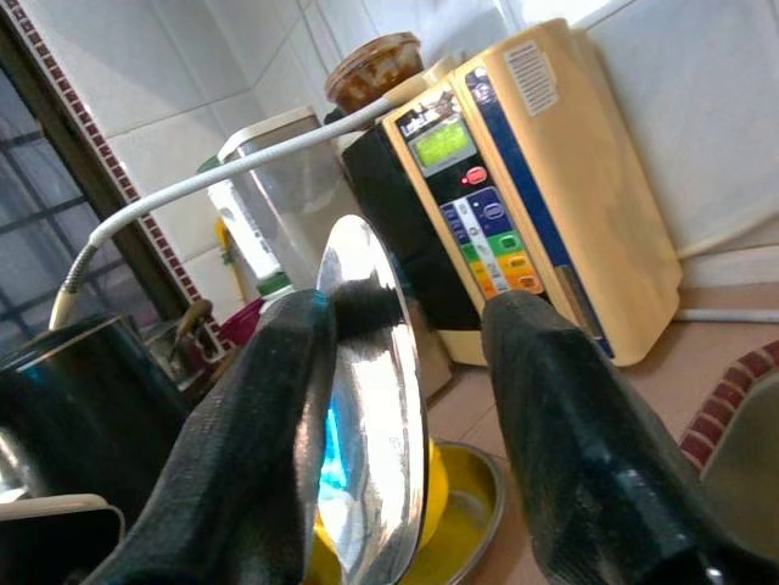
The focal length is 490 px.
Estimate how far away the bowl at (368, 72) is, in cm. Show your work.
True size ≈ 11.4 cm
Endpoints: (328, 98), (417, 41)
Apparent size = √((417 − 328)² + (98 − 41)²) = 106 px
Distance = focal length × true size / apparent size = 490 × 11.4 / 106 = 52.7 cm
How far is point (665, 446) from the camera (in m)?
0.063
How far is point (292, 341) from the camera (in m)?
0.073
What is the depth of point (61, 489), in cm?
41.2
